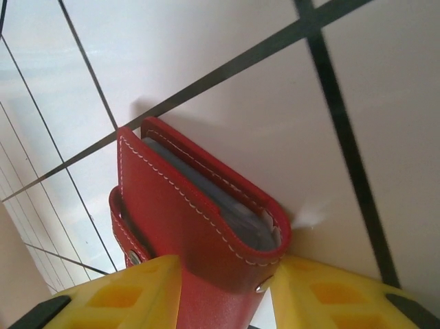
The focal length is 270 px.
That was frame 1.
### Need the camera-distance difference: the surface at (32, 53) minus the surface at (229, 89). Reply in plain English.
The front-to-back separation from the surface at (229, 89) back to the surface at (32, 53) is 3.3 inches.

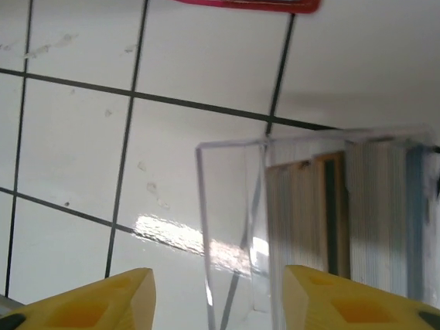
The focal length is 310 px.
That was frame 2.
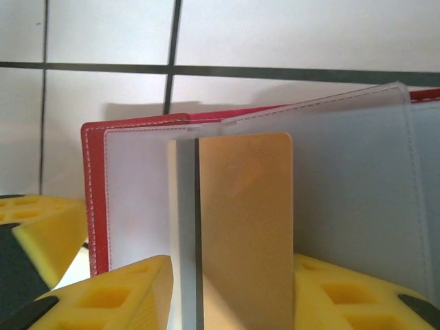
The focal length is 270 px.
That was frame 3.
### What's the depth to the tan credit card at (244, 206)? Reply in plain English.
The tan credit card at (244, 206) lies at roughly 3.2 inches from the camera.

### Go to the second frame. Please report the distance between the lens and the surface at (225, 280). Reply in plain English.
The range from the camera to the surface at (225, 280) is 8.3 inches.

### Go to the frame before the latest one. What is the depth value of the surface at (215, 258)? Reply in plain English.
Seen from the camera, the surface at (215, 258) lies at a depth of 8.3 inches.

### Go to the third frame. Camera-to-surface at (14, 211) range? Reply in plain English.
Looking through the camera, the surface at (14, 211) is about 5.1 inches away.

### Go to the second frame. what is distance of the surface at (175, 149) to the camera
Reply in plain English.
From the lens, the surface at (175, 149) is about 8.3 inches away.

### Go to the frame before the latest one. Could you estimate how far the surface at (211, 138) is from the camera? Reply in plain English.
The surface at (211, 138) sits 8.0 inches from the camera.

